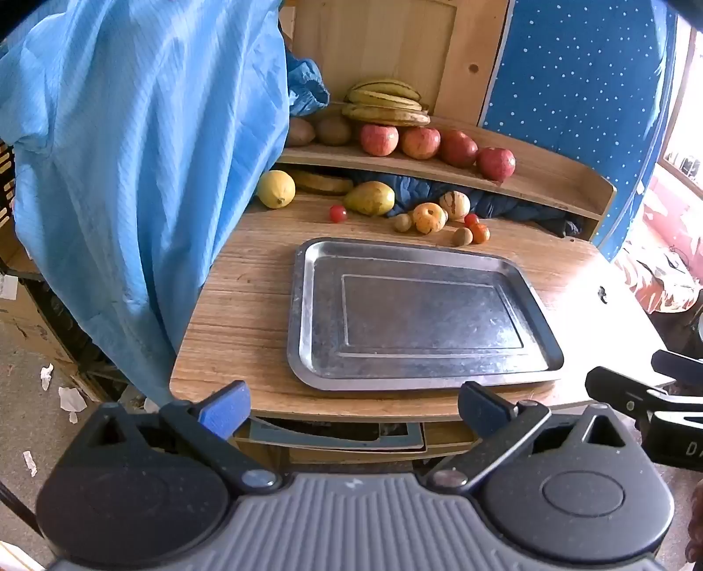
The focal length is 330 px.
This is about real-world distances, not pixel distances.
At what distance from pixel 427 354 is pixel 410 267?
130 millimetres

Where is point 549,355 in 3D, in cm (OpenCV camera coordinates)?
(22.1, 5.8, 32.1)

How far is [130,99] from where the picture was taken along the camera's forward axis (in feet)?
0.612

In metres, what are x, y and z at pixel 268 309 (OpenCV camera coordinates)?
(-0.086, 0.005, 0.314)

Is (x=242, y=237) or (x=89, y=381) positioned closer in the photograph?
(x=242, y=237)

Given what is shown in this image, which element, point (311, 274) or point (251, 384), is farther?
point (311, 274)

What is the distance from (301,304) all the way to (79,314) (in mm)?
380

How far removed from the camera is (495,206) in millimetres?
517

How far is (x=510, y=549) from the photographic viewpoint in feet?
0.124

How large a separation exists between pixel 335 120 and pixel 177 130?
28.2 centimetres

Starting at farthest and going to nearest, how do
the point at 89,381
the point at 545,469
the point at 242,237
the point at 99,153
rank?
1. the point at 89,381
2. the point at 242,237
3. the point at 99,153
4. the point at 545,469

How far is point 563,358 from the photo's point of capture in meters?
0.305

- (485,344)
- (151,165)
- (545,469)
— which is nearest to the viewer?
(545,469)

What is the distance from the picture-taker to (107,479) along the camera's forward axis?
1.84 inches

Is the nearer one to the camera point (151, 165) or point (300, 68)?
point (151, 165)

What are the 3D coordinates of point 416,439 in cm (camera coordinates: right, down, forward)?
(7.6, 16.6, 37.2)

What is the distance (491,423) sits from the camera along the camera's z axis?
103 mm

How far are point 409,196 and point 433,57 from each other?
0.859ft

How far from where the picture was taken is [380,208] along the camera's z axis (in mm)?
443

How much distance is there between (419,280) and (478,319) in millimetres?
83

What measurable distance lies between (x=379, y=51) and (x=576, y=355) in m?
0.545

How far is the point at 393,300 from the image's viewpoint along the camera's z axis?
349 millimetres

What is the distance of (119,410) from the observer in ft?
0.244
